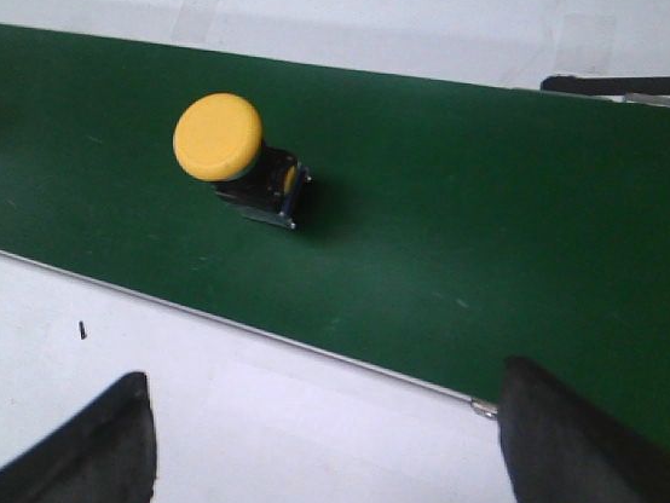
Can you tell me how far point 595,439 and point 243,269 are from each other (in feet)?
0.765

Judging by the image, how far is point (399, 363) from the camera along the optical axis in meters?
0.268

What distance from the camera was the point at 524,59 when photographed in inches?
14.66

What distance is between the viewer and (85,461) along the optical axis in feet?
0.275

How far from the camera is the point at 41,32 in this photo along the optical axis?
0.391 meters

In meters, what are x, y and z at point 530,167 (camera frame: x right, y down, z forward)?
(0.090, -0.039, 0.280)

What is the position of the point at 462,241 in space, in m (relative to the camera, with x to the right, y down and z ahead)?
(0.059, -0.005, 0.277)

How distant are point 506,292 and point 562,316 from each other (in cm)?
2.5

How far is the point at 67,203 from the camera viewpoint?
342 millimetres

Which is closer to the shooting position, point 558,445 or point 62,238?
point 558,445

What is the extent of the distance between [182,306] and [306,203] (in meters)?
0.083

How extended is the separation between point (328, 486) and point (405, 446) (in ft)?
0.157

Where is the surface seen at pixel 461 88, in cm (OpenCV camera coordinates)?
(6.3, -8.1, 30.0)

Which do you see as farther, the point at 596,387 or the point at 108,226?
the point at 108,226

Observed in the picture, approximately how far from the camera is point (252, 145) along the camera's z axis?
0.221 meters

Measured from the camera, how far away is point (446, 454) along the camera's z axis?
1.044 feet

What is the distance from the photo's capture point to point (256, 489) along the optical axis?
1.106ft

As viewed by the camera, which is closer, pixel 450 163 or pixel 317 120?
pixel 450 163

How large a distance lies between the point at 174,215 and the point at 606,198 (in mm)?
213

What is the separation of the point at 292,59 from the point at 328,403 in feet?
0.773

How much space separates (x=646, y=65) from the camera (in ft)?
1.154

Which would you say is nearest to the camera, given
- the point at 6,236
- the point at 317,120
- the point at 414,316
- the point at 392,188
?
the point at 414,316

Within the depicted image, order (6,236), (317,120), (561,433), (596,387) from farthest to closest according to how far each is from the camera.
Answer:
(6,236), (317,120), (596,387), (561,433)
